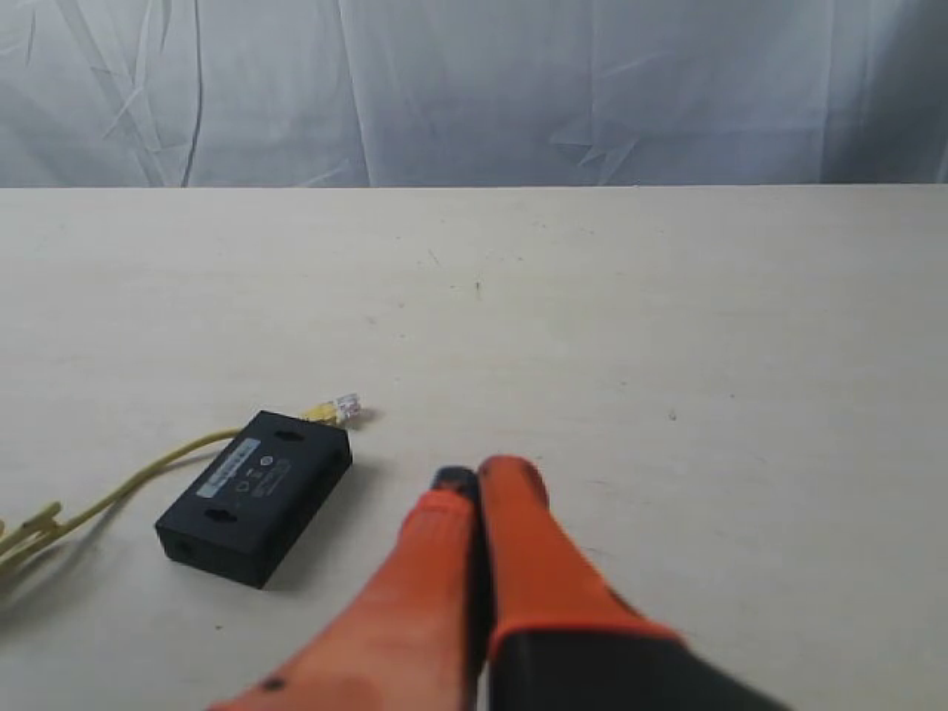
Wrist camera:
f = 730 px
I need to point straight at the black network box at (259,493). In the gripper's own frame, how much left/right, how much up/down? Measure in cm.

left 10.0 cm, down 12.2 cm

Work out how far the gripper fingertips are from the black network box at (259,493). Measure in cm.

25.2 cm

